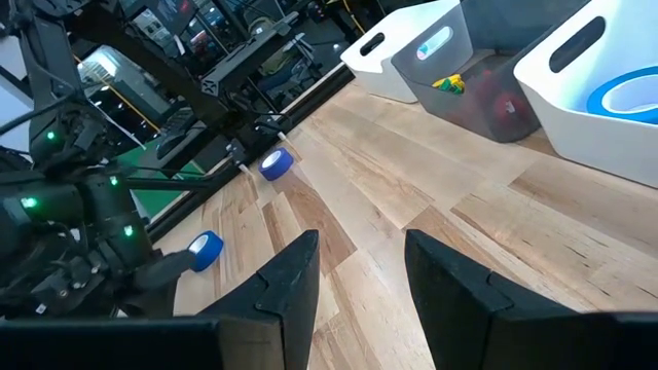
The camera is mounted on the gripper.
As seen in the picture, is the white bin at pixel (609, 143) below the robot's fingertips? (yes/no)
No

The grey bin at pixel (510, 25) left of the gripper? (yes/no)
No

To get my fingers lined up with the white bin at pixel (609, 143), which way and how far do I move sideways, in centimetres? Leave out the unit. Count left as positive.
-16.4

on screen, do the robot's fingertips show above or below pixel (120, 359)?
Above

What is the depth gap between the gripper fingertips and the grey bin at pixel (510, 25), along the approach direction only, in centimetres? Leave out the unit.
34.0

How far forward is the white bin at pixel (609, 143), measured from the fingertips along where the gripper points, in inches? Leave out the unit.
4.3

